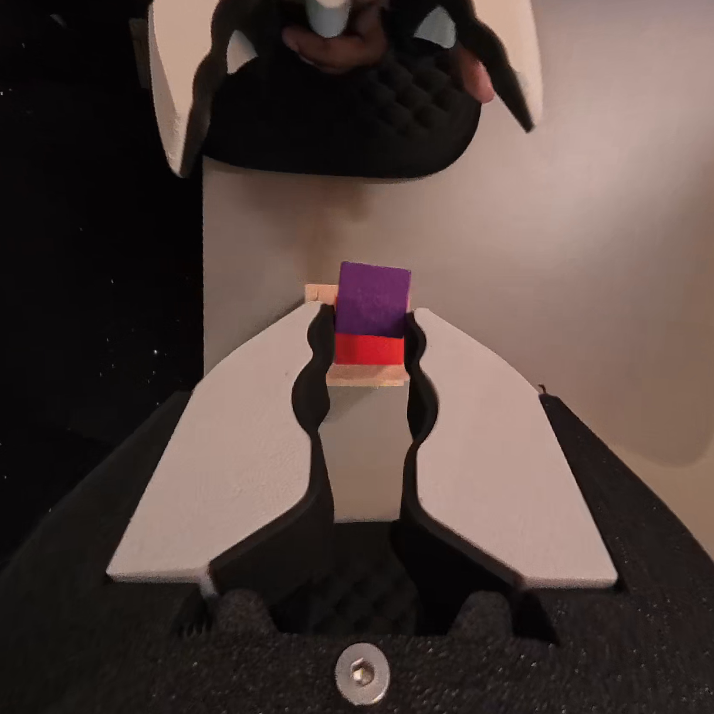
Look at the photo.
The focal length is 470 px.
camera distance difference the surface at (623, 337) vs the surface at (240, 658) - 25.1 cm
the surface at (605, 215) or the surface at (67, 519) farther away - the surface at (605, 215)
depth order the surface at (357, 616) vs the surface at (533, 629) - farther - the surface at (357, 616)
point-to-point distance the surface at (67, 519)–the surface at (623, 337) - 31.9 cm
